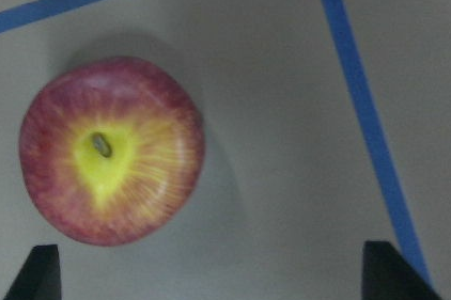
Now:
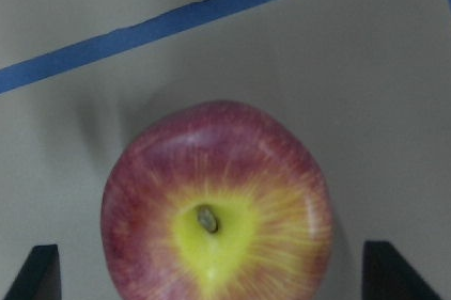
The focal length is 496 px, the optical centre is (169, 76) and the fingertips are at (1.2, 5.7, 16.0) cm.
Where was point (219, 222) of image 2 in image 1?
[111, 148]
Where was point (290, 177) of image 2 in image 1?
[161, 111]
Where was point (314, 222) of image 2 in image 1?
[179, 145]
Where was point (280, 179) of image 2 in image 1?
[153, 112]
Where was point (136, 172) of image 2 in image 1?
[44, 107]
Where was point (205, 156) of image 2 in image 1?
[97, 94]
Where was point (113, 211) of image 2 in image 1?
[27, 138]
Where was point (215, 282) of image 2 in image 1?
[105, 192]
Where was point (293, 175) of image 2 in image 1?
[164, 110]
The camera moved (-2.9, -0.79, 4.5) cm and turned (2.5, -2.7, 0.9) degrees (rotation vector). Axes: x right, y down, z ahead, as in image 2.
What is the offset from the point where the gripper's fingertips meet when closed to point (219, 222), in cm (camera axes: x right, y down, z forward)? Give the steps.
Match in image 1: (111, 148)
Lens distortion: small
With the camera's turn undone = (111, 148) rotated by (-2.5, 2.7, -0.9) degrees = (136, 171)
Parallax in x = 136 - 219 = -83 px
Pixels from centre = 136 - 169 = -33 px
Depth = (focal length · move right - pixels from centre · move ahead) / parallax = (496 · (-2.9) - (-33) · 4.5) / (-83) = (-1438.4 - (-148.5)) / (-83) = -1289.9 / (-83) = 15.5 cm
Right of the camera = (x - centre x) · depth / focal length = (219 - 169) · 15.5 / 496 = 1.6 cm
Down from the camera = (y - centre y) · depth / focal length = (222 - 76) · 15.5 / 496 = 4.6 cm
From the fingertips = (right, down, depth) - fingertips = (1.6, 4.6, 15.5) - (1.2, 5.7, 16.0) = (0.4, -1.1, -0.5) cm
Would closing now pinch that exact spot? maybe
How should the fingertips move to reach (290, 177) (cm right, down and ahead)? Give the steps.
Match in image 1: (161, 111)
Lens distortion: small
With the camera's turn undone = (161, 111) rotated by (-2.5, 2.7, -0.9) degrees = (185, 133)
Parallax in x = 185 - 290 = -105 px
Pixels from centre = 185 - 169 = 16 px
Depth = (focal length · move right - pixels from centre · move ahead) / parallax = (496 · (-2.9) - 16 · 4.5) / (-105) = (-1438.4 - 72) / (-105) = -1510.4 / (-105) = 14.4 cm
Right of the camera = (x - centre x) · depth / focal length = (290 - 169) · 14.4 / 496 = 3.5 cm
Down from the camera = (y - centre y) · depth / focal length = (177 - 76) · 14.4 / 496 = 2.9 cm
From the fingertips = (right, down, depth) - fingertips = (3.5, 2.9, 14.4) - (1.2, 5.7, 16.0) = (2.3, -2.8, -1.6) cm
Would closing now pinch that exact spot? no
